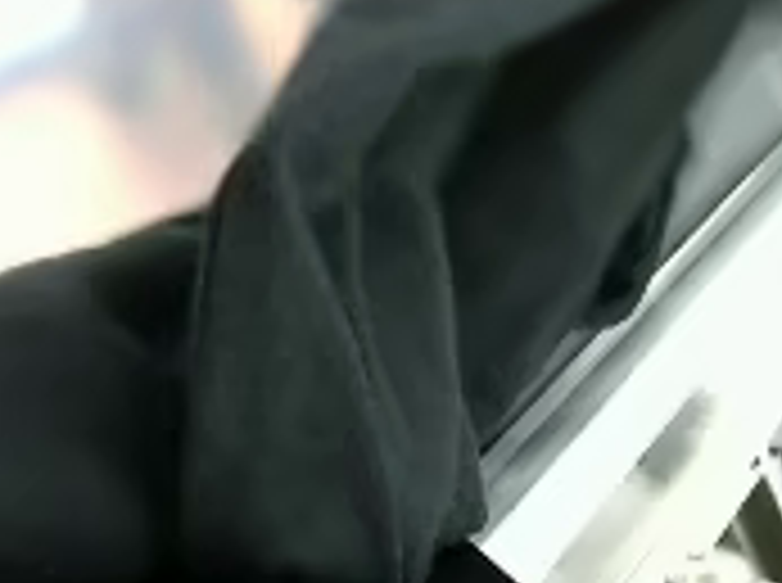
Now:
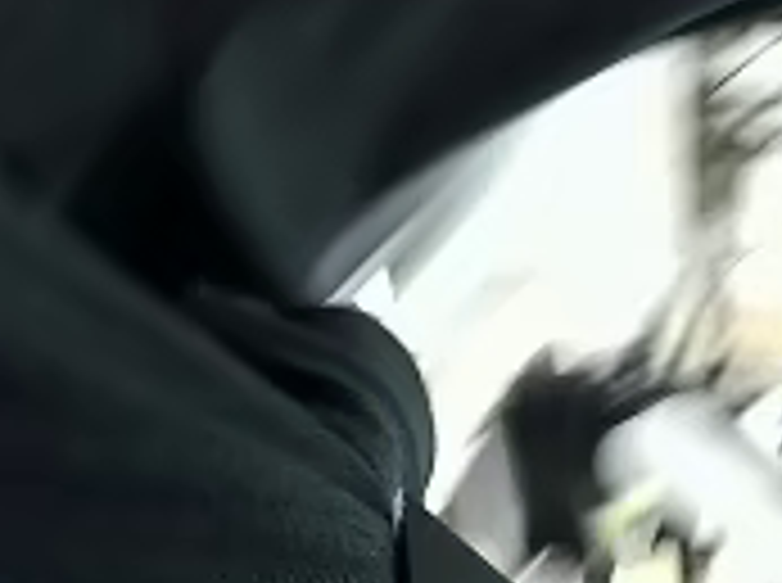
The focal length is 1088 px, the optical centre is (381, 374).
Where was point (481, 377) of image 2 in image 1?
[770, 403]
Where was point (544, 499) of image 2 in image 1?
out of view
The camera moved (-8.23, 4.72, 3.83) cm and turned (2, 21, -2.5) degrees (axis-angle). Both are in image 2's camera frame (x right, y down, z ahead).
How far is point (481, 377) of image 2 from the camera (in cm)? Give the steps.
Match in image 1: (770, 403)
Lens distortion: small
Corrected for the turn = (770, 403) rotated by (-2, -21, 2.5) degrees = (354, 446)
Shift in x = 354 - 481 = -127 px
Pixels from centre = 354 - 381 = -27 px
Depth = (focal length × move right - pixels from centre × move ahead) / shift = (1088 × (-8.23) - (-27) × 3.83) / (-127) = (-8954.24 - (-103.41)) / (-127) = -8850.83 / (-127) = 69.7 cm
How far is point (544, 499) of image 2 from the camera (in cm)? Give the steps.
Match in image 1: out of view, so can't triangulate
Depth ≈ 72.3 cm
